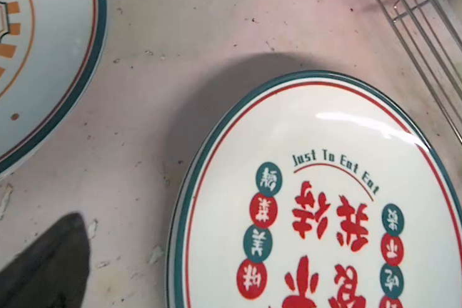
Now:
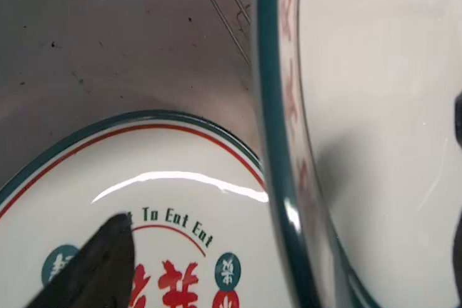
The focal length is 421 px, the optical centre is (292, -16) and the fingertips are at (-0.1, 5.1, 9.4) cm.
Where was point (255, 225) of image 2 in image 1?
[416, 177]
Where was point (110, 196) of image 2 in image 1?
[297, 135]
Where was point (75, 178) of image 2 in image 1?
[273, 114]
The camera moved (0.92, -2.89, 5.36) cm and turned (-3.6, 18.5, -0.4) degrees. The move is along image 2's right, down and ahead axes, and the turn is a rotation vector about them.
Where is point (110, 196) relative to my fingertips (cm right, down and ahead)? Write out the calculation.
Same point in image 1: (297, 135)
Lens distortion: small
With the camera's turn undone = (297, 135) rotated by (3.6, -18.5, 0.4) degrees = (157, 112)
Shift in y = 112 - 196 = -84 px
Pixels from centre = 112 - (-16) = 128 px
Depth = (focal length · move down - pixels from centre · move ahead) / shift = (421 · (-2.89) - 128 · 5.36) / (-84) = (-1216.69 - 686.08) / (-84) = -1902.77 / (-84) = 22.7 cm
Right of the camera ≈ -9.7 cm
Down from the camera ≈ 10.6 cm
Offset = (right, down, depth) - fingertips = (-9.7, 10.6, 22.7) - (-0.1, 5.1, 9.4) = (-9.6, 5.5, 13.3) cm
Would closing now pinch that exact spot? no
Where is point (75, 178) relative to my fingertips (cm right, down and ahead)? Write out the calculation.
Same point in image 1: (273, 114)
Lens distortion: small
With the camera's turn undone = (273, 114) rotated by (3.6, -18.5, 0.4) degrees = (130, 93)
Shift in y = 93 - 178 = -85 px
Pixels from centre = 93 - (-16) = 109 px
Depth = (focal length · move down - pixels from centre · move ahead) / shift = (421 · (-2.89) - 109 · 5.36) / (-85) = (-1216.69 - 584.24) / (-85) = -1800.93 / (-85) = 21.2 cm
Right of the camera ≈ -10.9 cm
Down from the camera ≈ 9.0 cm
Offset = (right, down, depth) - fingertips = (-10.9, 9.0, 21.2) - (-0.1, 5.1, 9.4) = (-10.8, 3.9, 11.8) cm
Would closing now pinch that exact spot? no
